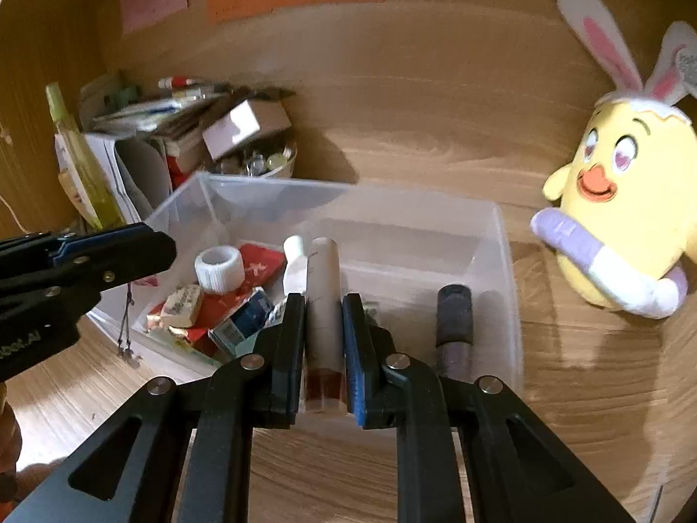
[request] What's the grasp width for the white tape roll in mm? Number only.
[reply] 38
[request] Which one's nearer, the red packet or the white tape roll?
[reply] white tape roll
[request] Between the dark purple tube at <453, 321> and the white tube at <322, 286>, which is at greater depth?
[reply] dark purple tube
